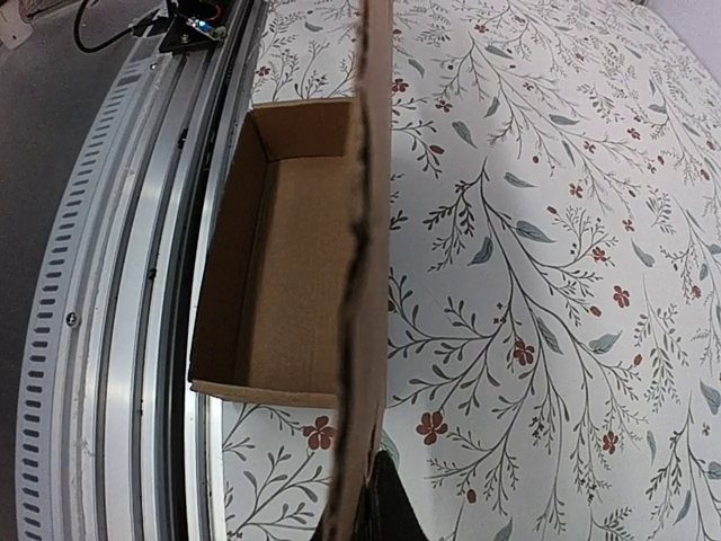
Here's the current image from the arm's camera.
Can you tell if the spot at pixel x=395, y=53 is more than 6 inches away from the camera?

yes

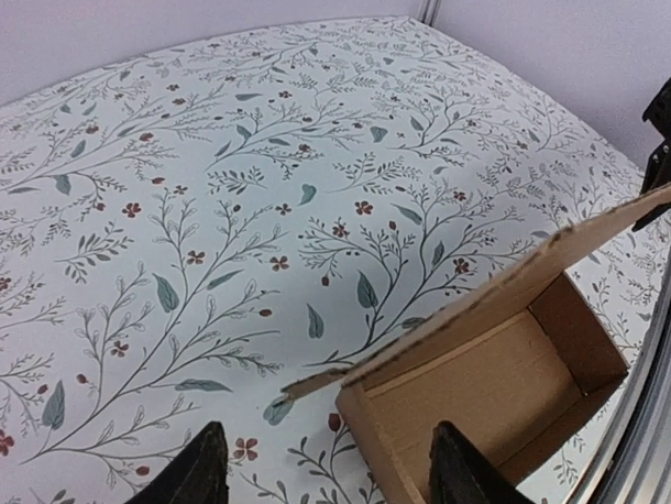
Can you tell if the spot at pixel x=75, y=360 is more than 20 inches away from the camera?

no

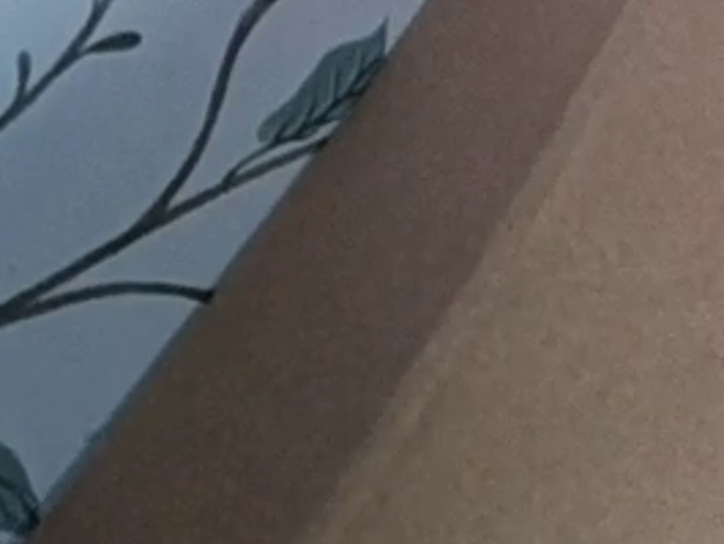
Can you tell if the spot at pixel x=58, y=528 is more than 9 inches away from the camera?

no

